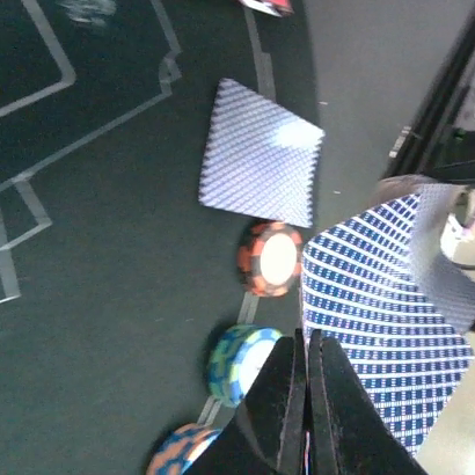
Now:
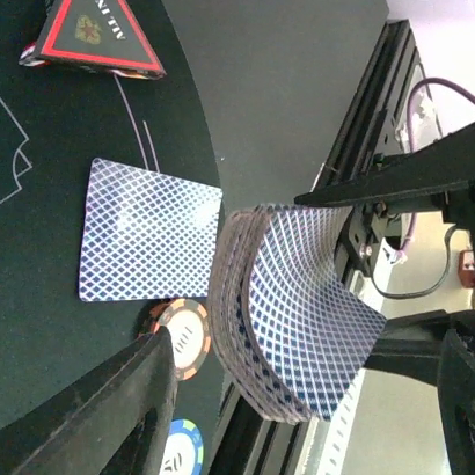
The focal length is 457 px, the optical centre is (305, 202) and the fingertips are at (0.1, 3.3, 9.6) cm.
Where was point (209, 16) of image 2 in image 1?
out of view
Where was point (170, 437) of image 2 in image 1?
[257, 342]
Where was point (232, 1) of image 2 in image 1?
out of view
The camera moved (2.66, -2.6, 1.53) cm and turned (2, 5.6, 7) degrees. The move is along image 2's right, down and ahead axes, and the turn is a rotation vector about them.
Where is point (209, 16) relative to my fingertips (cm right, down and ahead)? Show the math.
Same point in image 1: out of view, so can't triangulate
Depth ≈ 27.9 cm
Right of the camera = (x − centre x) × depth / focal length = (209 − 305) × 27.9 / 457 = -5.9 cm
Down from the camera = (y − centre y) × depth / focal length = (16 − 202) × 27.9 / 457 = -11.4 cm
Offset = (right, down, depth) − fingertips = (-5.9, -11.4, 27.9) − (0.1, 3.3, 9.6) = (-6.0, -14.7, 18.3) cm
Between the fingers? no
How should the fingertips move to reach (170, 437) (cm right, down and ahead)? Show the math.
Same point in image 1: (257, 342)
Lens distortion: small
Without the rotation = (257, 342) rotated by (-2, -5.6, -7) degrees = (229, 369)
Parallax in y = 369 − 437 = -68 px
Pixels from centre = 369 − 202 = 167 px
Depth = (focal length × move down − pixels from centre × move ahead) / parallax = (457 × (-2.6) − 167 × 1.53) / (-68) = (-1188.2 − 255.51) / (-68) = -1443.71 / (-68) = 21.2 cm
Right of the camera = (x − centre x) × depth / focal length = (170 − 305) × 21.2 / 457 = -6.3 cm
Down from the camera = (y − centre y) × depth / focal length = (437 − 202) × 21.2 / 457 = 10.9 cm
Offset = (right, down, depth) − fingertips = (-6.3, 10.9, 21.2) − (0.1, 3.3, 9.6) = (-6.4, 7.6, 11.6) cm
Between the fingers? no
